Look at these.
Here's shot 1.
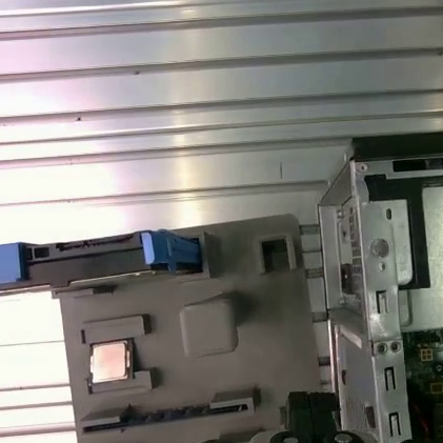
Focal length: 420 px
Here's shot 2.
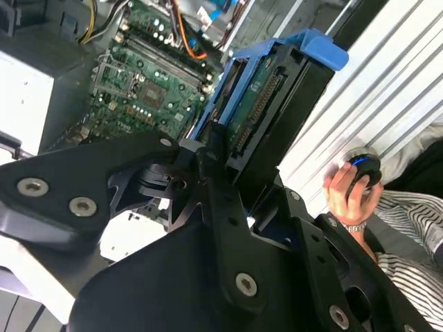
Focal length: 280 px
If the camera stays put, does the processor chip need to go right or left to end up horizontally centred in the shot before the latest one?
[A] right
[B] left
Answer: A
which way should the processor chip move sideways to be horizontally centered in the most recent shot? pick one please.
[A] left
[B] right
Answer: B
